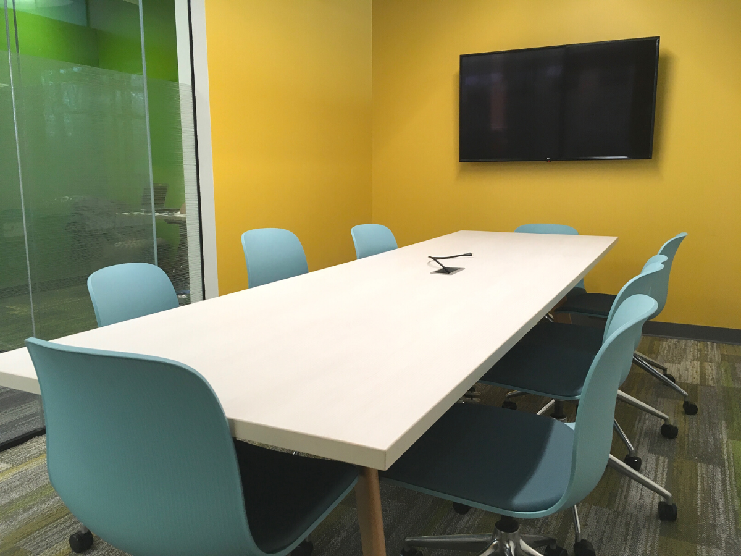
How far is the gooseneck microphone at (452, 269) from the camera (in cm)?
262.3
